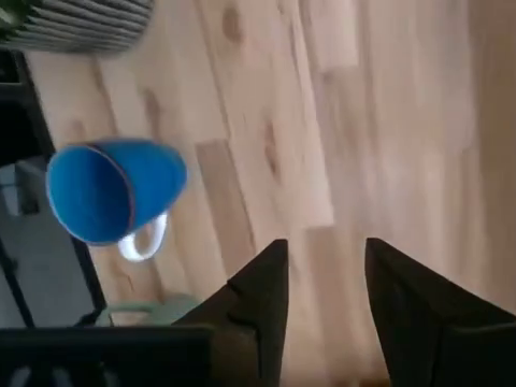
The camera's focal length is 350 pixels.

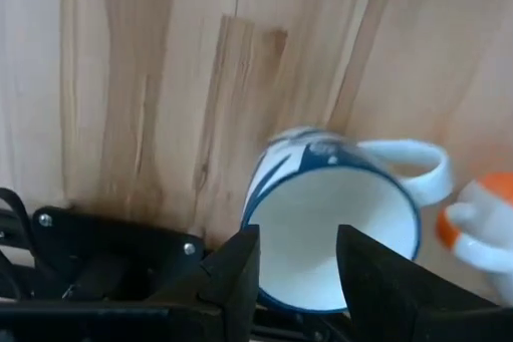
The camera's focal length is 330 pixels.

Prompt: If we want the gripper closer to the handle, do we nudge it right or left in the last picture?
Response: right

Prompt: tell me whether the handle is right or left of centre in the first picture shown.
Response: left

